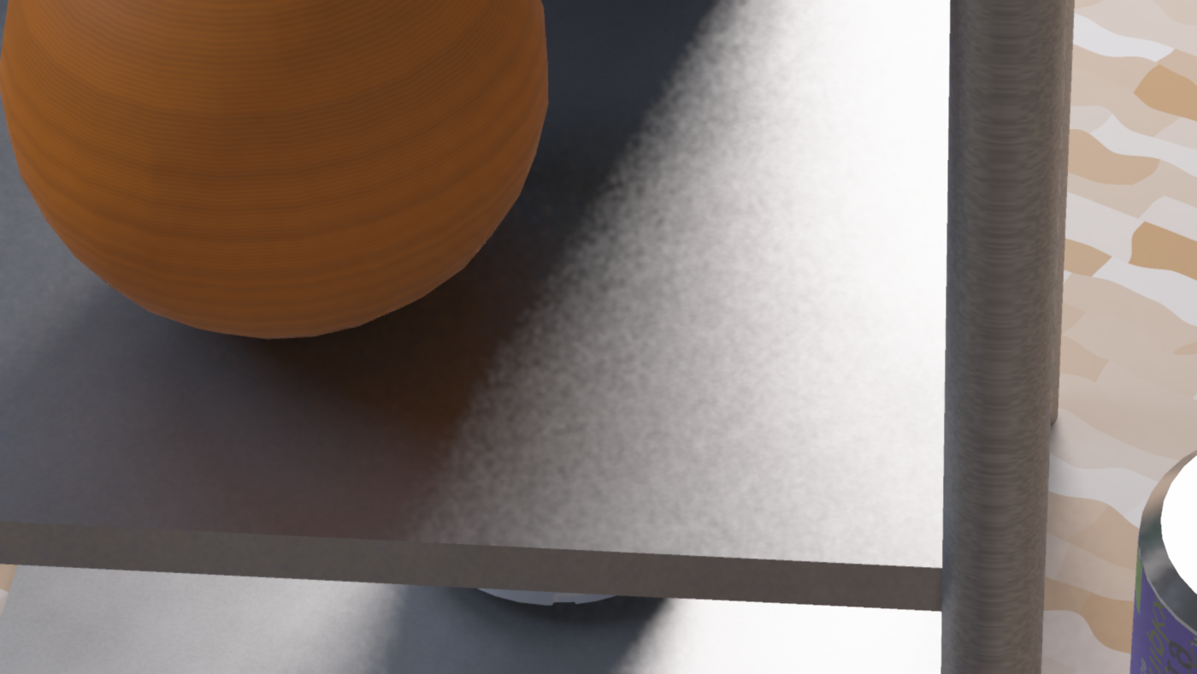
Prompt: What's the distance to point [1126, 194] from the camera position? In metres, please.
Response: 0.981 m.

Prompt: Please report the distance between the lens and point [928, 493]. In metres, please.
Response: The camera is 0.555 m from point [928, 493].

Prompt: Which has more distance from the camera: point [586, 155] or point [722, 632]?
Response: Point [722, 632] is more distant.

Prompt: Depth comparison between point [709, 376] and point [363, 584]: which is farther?
Response: Farther: point [363, 584]

Prompt: how far is it point [104, 671] to point [928, 493]
In metres, please.
Response: Looks like 0.349 m.

Prompt: Estimate the camera's range to point [104, 671]. In metres, please.
Response: Its depth is about 0.862 m.

Prompt: Estimate the distance that separates point [1126, 194] and point [363, 584]. In metres, please.
Response: Roughly 0.234 m.

